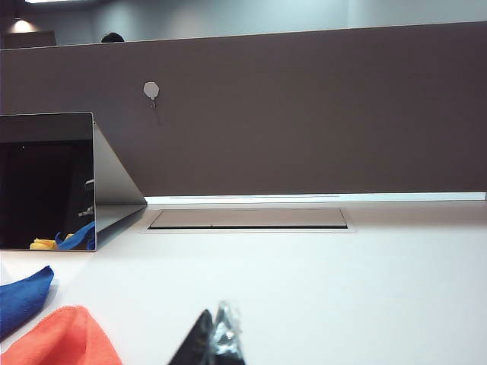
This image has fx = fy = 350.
claw tip to the blue rag seen at (23, 298) distance - 433 mm
